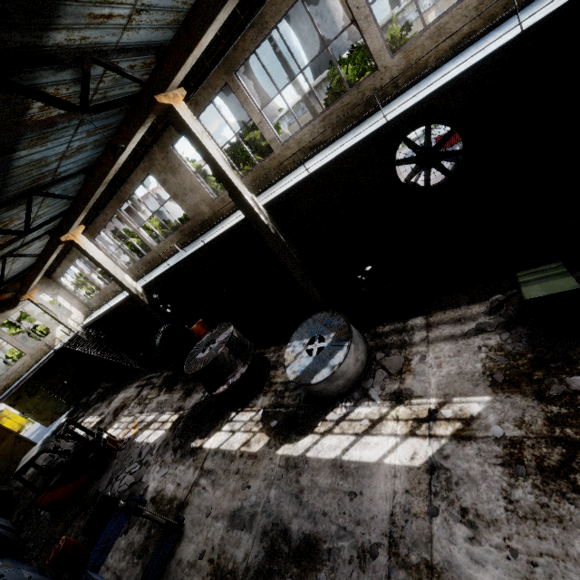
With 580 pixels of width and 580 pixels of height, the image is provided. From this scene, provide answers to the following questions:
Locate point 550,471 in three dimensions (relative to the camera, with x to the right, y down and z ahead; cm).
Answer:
(348, 243, 388)

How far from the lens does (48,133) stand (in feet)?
29.6

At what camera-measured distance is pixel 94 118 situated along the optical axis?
10125 mm

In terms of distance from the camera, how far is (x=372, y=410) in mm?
6176

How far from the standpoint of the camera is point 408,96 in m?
7.47

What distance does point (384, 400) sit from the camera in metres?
6.20

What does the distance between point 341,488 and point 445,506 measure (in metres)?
1.82

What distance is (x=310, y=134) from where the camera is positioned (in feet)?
32.2

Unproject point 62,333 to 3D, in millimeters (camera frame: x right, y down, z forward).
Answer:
(-17723, 3431, 22641)

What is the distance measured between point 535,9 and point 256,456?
11443mm

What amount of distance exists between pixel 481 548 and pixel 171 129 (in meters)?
14.1

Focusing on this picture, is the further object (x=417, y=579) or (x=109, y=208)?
(x=109, y=208)

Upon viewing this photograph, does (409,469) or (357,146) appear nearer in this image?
(409,469)

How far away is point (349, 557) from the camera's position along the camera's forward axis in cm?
454

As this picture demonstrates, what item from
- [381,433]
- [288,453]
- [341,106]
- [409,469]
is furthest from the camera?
[341,106]

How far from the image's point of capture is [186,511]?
7336 millimetres

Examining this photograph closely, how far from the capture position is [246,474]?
7012 millimetres

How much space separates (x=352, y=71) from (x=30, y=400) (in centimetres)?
3293

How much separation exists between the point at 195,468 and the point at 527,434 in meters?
8.02

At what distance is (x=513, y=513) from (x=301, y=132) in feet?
34.7

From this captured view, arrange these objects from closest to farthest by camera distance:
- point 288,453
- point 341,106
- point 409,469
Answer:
point 409,469 < point 288,453 < point 341,106

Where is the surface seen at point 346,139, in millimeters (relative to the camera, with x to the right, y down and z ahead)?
(1682, -4480, 8609)

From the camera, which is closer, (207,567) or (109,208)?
(207,567)
